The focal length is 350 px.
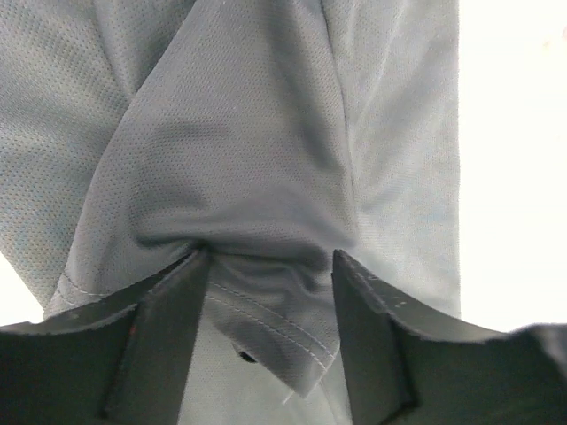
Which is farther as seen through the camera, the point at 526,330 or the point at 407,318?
the point at 407,318

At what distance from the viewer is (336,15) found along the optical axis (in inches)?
5.24

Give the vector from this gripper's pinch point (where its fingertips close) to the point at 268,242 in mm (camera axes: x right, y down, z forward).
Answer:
(0, -6, 3)

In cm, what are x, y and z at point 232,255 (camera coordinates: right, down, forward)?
(-2.2, 1.8, 15.2)

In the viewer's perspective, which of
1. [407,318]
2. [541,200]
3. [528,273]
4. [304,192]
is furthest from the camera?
[528,273]

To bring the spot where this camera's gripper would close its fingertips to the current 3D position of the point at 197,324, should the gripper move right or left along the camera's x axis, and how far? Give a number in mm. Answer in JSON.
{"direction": "left", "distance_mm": 26}

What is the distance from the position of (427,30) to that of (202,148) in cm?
12.2

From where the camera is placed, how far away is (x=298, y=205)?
0.159 metres

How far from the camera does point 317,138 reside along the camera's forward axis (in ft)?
0.496

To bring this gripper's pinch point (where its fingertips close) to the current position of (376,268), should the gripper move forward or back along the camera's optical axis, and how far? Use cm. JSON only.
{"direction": "forward", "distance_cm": 4.8}

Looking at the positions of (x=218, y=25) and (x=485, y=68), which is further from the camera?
(x=485, y=68)

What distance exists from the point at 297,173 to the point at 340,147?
23 millimetres

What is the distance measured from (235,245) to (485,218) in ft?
0.583

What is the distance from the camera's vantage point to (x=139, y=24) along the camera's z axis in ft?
0.365

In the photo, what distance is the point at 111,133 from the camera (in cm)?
11.9

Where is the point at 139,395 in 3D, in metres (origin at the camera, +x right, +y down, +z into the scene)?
(-0.033, 0.042, 0.080)

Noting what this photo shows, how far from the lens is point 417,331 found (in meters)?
0.064

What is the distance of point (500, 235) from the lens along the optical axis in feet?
0.808

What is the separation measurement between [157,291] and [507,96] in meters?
0.222

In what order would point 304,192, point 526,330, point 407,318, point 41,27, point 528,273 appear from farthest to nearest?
1. point 528,273
2. point 304,192
3. point 41,27
4. point 407,318
5. point 526,330

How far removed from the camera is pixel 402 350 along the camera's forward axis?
6.2 centimetres

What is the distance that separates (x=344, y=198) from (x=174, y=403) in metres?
0.109

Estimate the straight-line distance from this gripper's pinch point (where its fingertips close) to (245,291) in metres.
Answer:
0.025

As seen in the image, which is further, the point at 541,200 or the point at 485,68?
the point at 541,200

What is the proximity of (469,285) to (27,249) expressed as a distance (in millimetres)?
261

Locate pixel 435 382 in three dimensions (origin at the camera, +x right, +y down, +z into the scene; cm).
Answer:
(2.4, 2.7, 5.4)

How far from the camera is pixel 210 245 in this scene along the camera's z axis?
14.6 centimetres
